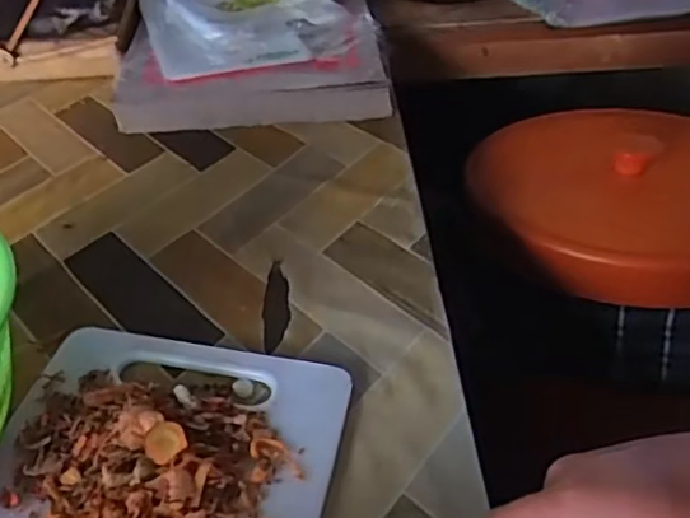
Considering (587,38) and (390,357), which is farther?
(587,38)

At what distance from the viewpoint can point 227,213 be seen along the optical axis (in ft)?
2.034

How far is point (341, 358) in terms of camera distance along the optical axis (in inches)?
19.14

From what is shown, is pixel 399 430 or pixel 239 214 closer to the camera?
pixel 399 430

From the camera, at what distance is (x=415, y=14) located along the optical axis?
956 mm

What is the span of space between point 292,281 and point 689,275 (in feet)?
1.215

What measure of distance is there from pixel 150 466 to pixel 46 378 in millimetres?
114

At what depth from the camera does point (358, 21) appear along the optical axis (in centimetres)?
83.9

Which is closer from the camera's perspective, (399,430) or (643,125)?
(399,430)

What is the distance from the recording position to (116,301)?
521 mm

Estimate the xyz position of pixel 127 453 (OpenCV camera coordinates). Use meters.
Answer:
(-0.122, 0.109, 0.397)

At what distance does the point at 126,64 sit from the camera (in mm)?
768

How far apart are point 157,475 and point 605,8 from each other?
81.4 centimetres

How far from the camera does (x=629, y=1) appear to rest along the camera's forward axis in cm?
95.8

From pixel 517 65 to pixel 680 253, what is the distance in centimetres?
37.8

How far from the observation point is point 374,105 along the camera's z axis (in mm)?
742

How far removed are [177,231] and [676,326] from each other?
1.509ft

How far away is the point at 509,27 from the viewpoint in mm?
942

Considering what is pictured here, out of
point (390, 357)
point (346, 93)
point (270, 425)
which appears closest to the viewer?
point (270, 425)

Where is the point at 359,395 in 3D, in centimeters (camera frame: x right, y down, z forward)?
(0.8, 8.6, 46.2)

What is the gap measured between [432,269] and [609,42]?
0.557 m

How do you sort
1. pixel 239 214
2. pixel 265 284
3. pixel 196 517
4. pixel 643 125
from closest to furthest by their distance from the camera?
pixel 196 517 → pixel 265 284 → pixel 239 214 → pixel 643 125

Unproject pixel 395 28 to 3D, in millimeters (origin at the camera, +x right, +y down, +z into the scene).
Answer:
(59, -281, 914)
